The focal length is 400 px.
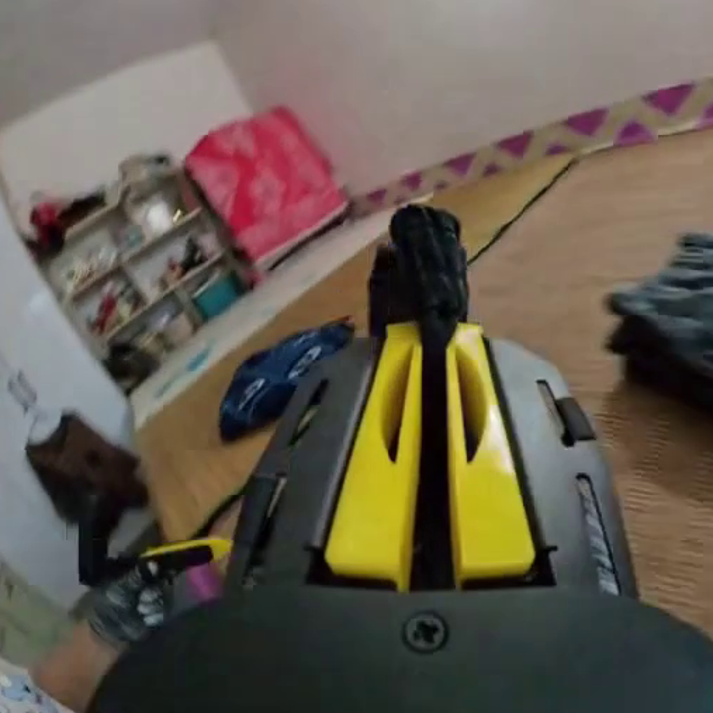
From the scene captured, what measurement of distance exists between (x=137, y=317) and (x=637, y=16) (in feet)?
11.650

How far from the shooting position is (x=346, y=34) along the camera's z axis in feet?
7.008

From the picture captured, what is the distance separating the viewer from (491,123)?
6.237 ft

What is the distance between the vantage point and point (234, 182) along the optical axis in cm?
285.9

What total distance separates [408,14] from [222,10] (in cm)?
208.0

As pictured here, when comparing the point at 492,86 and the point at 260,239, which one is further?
the point at 260,239

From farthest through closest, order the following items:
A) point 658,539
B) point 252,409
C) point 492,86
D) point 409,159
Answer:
point 409,159, point 492,86, point 252,409, point 658,539

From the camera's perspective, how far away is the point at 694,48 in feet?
3.010

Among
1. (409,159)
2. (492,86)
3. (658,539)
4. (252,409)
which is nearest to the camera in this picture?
(658,539)

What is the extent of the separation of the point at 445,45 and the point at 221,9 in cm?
237.0

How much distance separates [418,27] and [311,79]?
43.02 inches

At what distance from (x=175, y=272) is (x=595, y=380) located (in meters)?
3.158

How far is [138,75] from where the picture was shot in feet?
8.940

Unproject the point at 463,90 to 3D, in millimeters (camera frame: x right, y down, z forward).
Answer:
(548, -1496, 1883)

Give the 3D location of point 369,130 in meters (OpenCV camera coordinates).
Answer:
(0.038, -1.598, 2.573)

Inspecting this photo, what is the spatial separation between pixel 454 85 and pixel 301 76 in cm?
139.1

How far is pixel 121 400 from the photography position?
2379mm

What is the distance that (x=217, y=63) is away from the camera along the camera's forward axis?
3079 mm

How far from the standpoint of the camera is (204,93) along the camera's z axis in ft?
10.091

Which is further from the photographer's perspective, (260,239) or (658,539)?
(260,239)

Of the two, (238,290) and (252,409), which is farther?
(238,290)

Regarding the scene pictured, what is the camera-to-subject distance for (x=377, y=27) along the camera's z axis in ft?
6.412

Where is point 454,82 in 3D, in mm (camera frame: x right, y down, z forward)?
(500, -1555, 1888)
